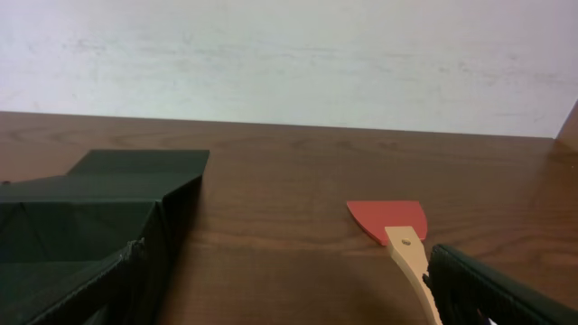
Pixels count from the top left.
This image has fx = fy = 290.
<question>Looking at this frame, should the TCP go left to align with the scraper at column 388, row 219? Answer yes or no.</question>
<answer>no</answer>
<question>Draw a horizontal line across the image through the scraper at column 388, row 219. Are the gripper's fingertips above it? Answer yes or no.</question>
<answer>no</answer>
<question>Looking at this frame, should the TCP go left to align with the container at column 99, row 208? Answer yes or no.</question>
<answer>yes</answer>
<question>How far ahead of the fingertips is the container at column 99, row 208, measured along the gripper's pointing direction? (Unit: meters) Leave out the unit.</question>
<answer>0.148</answer>
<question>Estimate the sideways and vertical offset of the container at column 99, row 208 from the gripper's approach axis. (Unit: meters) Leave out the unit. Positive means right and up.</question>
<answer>[-0.169, -0.076]</answer>
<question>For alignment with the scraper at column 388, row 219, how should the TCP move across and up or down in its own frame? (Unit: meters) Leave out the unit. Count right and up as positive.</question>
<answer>[0.121, -0.138]</answer>
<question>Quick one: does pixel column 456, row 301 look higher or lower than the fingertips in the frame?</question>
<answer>lower</answer>
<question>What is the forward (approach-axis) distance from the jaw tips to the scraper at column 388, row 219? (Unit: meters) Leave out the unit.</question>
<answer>0.219</answer>
